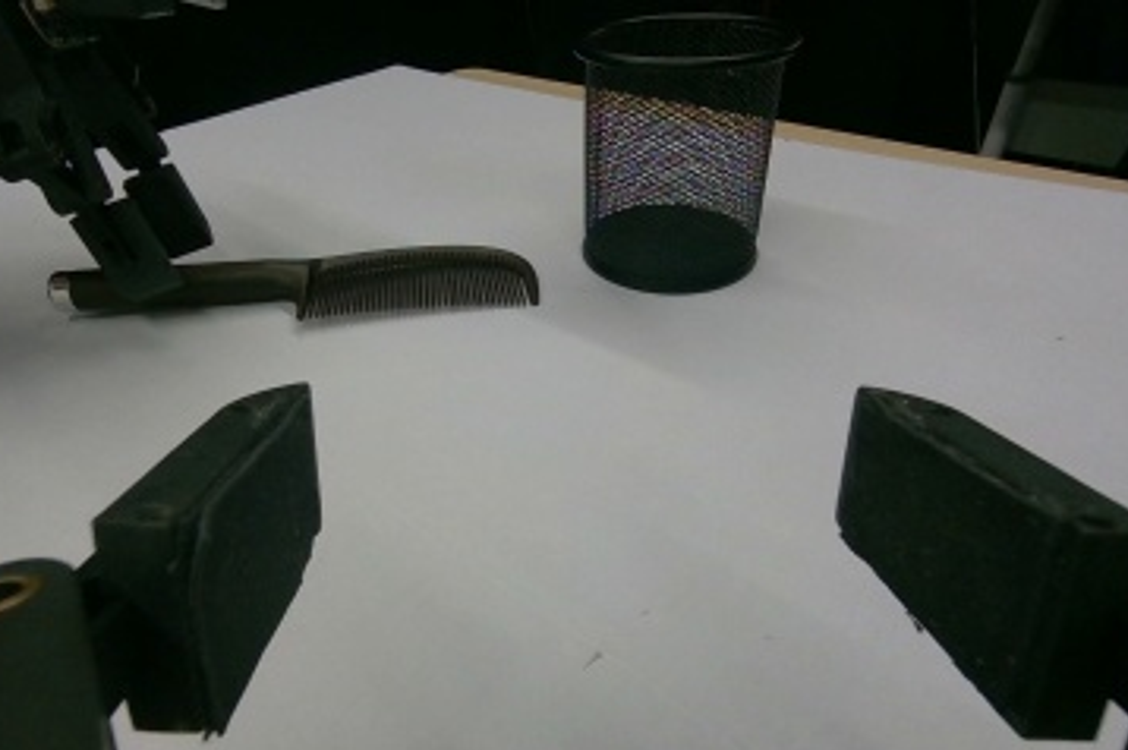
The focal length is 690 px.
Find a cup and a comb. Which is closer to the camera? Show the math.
Cup: pixel (685, 70), depth ≈ 24.7 cm
Comb: pixel (442, 275), depth ≈ 31.5 cm
Compare the depths: 24.7 < 31.5
Closer: cup
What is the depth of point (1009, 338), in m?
0.265
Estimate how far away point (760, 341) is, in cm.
27.2
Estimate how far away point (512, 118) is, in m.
0.519
